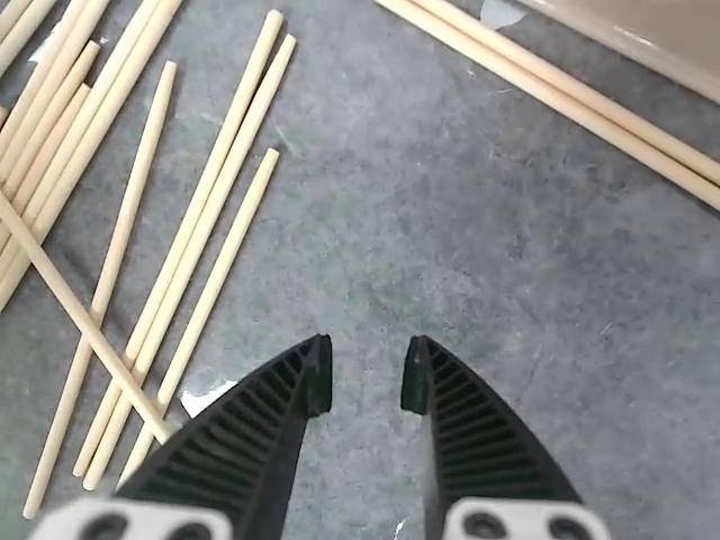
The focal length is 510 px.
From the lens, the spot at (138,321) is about 20.1 cm away.
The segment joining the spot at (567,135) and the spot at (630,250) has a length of 4.4 cm.
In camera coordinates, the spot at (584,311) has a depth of 17.8 cm.
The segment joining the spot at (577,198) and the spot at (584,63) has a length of 4.4 cm.
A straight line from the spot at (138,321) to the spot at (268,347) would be 5.2 cm long.
